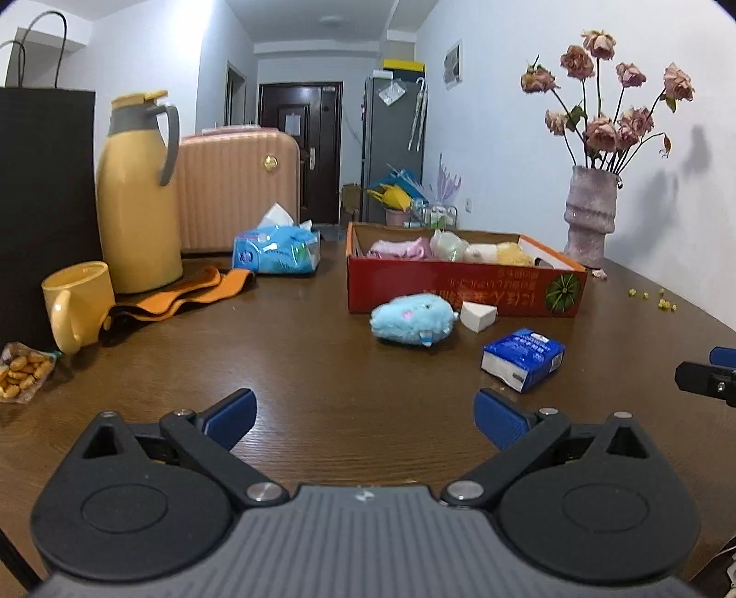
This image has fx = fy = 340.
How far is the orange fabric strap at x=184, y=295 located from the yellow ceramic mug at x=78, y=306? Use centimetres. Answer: 16.9cm or so.
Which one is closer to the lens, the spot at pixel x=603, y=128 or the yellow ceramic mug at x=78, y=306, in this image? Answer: The yellow ceramic mug at x=78, y=306 is the nearer one.
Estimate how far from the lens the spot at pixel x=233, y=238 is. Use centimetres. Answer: Around 61.7cm.
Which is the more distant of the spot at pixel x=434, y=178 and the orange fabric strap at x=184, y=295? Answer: The spot at pixel x=434, y=178 is further away.
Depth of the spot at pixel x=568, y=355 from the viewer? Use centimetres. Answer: 33.4cm.
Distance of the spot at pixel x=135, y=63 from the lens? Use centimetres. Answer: Around 189.9cm.
